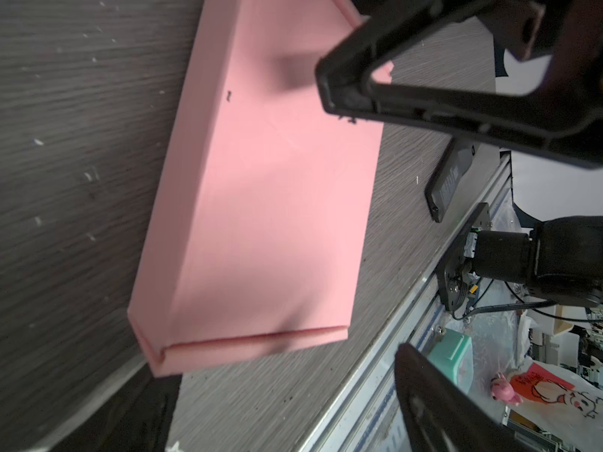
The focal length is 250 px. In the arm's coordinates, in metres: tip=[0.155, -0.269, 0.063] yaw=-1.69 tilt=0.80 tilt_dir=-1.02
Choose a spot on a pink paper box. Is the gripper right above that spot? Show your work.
Pink paper box: pixel (244, 289)
Where the gripper would land: (268, 351)
Error right in the image: about -0.010 m
Error up in the image: about 0.025 m
Image right, in the arm's axes = (cos(yaw), sin(yaw)) = (cos(-1.69), sin(-1.69)) = (-0.119, -0.993)
Image up, in the arm's axes = (-sin(yaw), cos(yaw)) = (0.993, -0.119)
Move = error right * image right + error up * image up = -0.010 * (-0.119, -0.993) + 0.025 * (0.993, -0.119) = (0.026, 0.007) m
New position = tip + move = (0.155, -0.269) + (0.026, 0.007) = (0.181, -0.262) m
Length of the move = sqrt(0.026^2 + 0.007^2) = 0.027 m
Lined up (within 0.02 m)? 0.027 >= 0.02, so no
